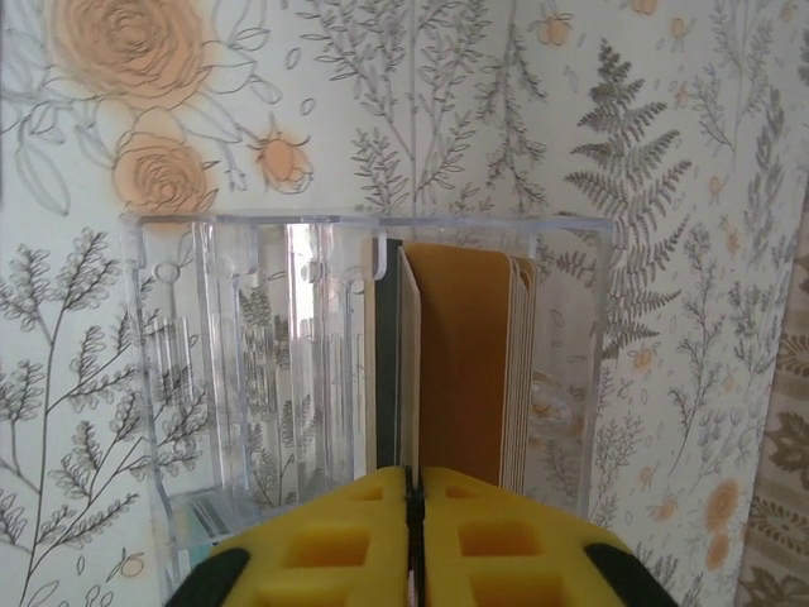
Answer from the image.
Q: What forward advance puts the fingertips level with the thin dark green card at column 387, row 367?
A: 3.4cm
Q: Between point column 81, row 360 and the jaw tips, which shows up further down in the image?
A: The jaw tips
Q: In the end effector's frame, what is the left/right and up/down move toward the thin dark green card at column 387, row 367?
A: Left 0.6cm / up 0.6cm
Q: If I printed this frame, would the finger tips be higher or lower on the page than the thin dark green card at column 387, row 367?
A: Lower
